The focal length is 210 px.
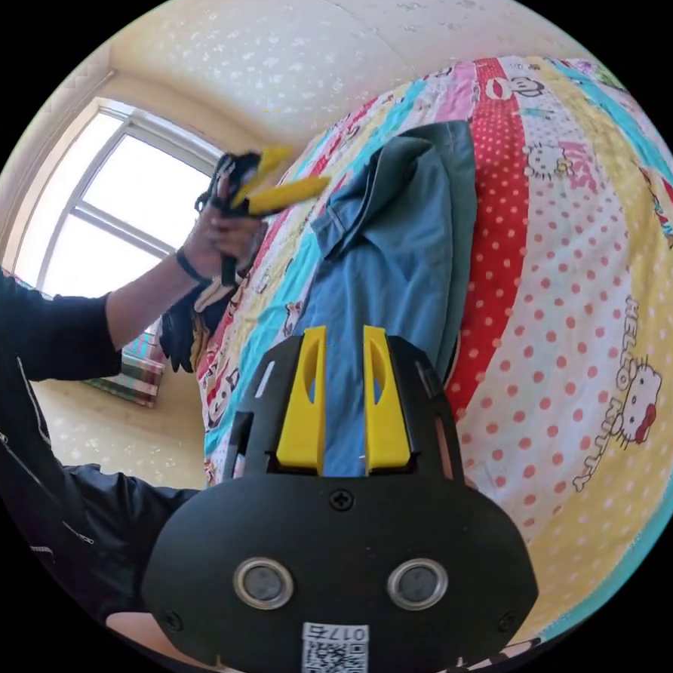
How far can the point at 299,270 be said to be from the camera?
0.360 meters

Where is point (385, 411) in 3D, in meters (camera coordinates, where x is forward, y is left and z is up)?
(0.072, -0.017, -0.027)

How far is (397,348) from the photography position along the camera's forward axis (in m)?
0.096

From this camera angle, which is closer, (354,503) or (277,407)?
(354,503)

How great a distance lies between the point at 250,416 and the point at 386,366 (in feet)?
0.193

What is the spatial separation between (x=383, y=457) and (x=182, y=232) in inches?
70.15

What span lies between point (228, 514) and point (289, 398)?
1.79 inches

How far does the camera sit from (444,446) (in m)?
0.060

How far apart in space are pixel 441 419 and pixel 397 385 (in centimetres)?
2.2

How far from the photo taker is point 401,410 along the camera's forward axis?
0.238 ft

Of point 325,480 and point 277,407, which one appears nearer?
point 325,480

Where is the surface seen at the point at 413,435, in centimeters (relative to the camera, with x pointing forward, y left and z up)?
(6.4, -2.6, -3.3)

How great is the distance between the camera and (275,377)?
0.085m

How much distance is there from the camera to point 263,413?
0.236ft

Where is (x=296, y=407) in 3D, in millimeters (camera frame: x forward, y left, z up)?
(74, 15, -26)

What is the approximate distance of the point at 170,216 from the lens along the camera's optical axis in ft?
3.627

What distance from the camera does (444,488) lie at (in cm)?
4.4

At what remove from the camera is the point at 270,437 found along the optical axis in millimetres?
65

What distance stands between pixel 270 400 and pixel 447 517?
0.070 meters

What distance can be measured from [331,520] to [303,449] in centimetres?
2.6
